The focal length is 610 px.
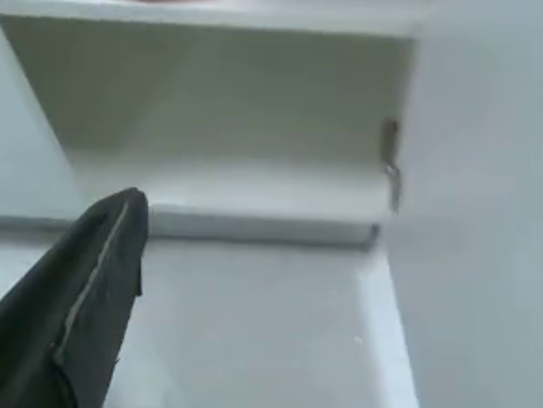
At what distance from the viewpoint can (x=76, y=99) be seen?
852 mm

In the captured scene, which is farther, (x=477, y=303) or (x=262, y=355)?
(x=262, y=355)

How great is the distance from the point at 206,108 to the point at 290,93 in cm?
11.5

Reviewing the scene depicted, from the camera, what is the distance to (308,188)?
75.3cm

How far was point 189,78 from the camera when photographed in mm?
869

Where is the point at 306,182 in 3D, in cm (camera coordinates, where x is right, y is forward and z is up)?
(4.7, 75.9, 2.6)

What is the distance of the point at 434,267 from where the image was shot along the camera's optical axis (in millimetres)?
525

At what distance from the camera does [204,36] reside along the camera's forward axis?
917 millimetres

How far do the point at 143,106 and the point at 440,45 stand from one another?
0.48 metres

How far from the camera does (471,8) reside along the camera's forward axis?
1.295ft

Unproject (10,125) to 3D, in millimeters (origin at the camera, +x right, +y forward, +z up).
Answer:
(-259, 642, 78)

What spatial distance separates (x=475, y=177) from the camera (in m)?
0.41

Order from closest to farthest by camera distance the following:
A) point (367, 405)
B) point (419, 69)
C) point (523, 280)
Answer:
1. point (523, 280)
2. point (419, 69)
3. point (367, 405)

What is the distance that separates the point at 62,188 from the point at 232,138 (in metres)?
0.22

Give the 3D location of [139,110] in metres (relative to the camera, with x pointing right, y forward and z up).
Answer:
(-0.172, 0.840, 0.124)

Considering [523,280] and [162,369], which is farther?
[162,369]

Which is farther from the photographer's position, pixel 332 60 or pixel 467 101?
pixel 332 60

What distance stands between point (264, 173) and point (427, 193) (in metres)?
0.28

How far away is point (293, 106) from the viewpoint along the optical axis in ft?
2.73

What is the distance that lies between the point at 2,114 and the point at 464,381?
1.646 feet

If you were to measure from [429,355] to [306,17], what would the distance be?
0.33m

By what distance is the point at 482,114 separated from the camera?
15.24 inches

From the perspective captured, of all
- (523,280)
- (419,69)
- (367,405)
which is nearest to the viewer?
(523,280)
